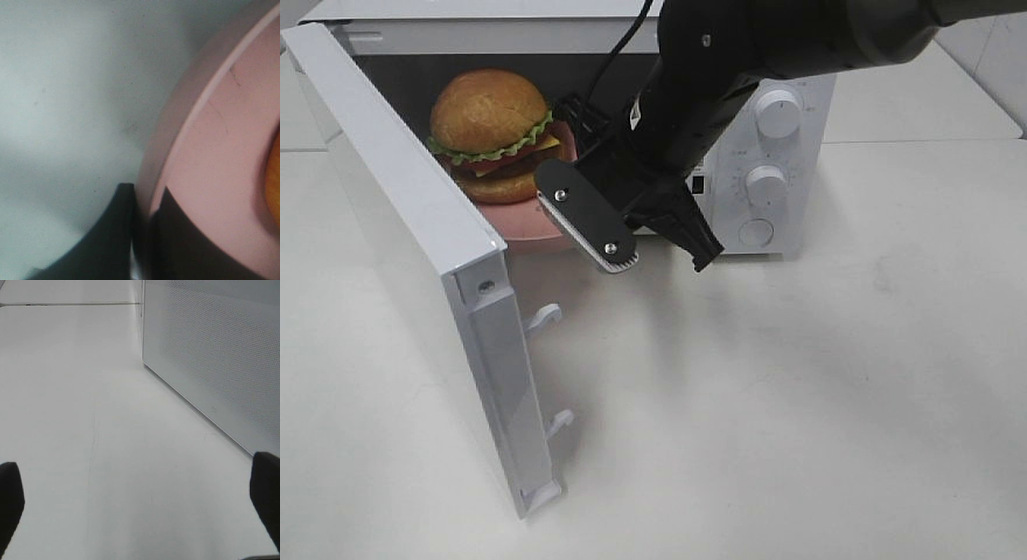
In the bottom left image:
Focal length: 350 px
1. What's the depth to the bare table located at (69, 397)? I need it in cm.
Around 42.4 centimeters.
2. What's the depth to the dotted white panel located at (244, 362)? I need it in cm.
Around 30.9 centimeters.
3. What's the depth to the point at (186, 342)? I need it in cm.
Around 36.9 centimeters.
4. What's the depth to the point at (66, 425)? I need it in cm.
Around 39.4 centimeters.
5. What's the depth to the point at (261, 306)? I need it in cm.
Around 26.7 centimeters.
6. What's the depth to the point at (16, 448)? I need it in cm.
Around 37.0 centimeters.
